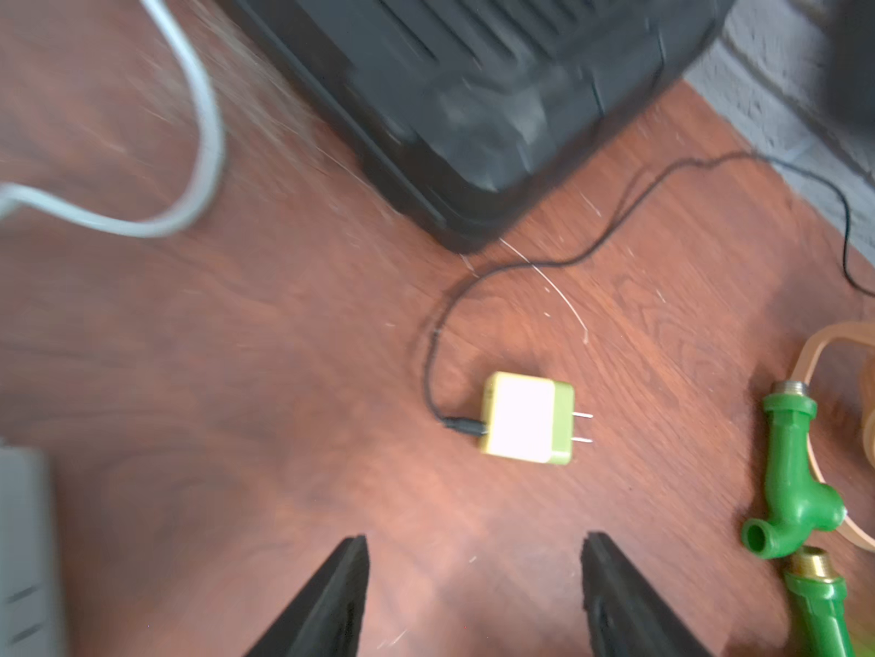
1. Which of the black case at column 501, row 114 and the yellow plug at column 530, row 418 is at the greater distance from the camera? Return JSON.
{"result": "yellow plug"}
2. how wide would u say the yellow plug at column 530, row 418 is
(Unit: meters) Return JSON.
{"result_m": 0.052}
